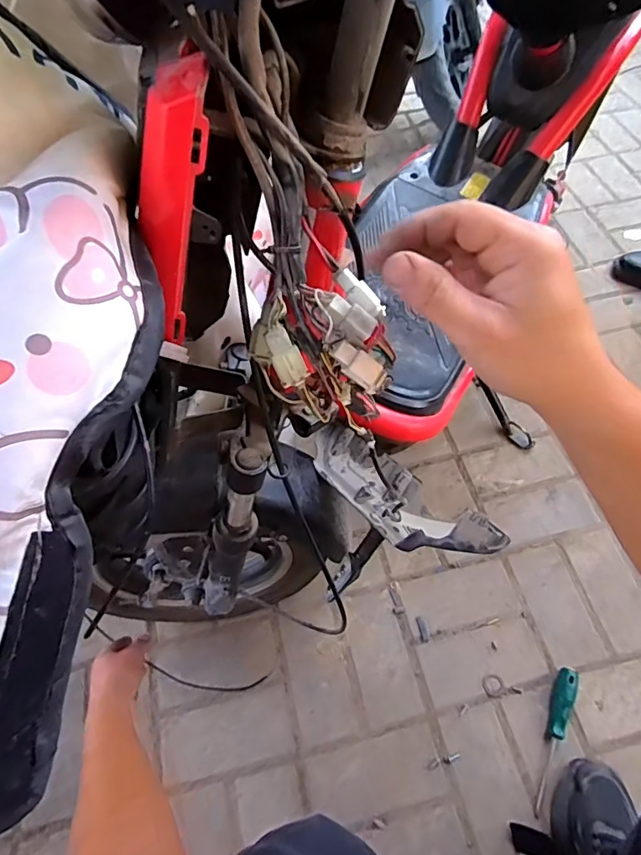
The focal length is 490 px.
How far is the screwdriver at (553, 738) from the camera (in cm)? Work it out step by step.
Opposite edges: (570, 667), (534, 814)
Actual size across the view: about 21.6 cm
Size in the image = sqrt((570 - 534)^2 + (814 - 667)^2) = 151 px
Depth = focal length * actual size / size in the image = 490 * 21.6 / 151 = 70.1 cm
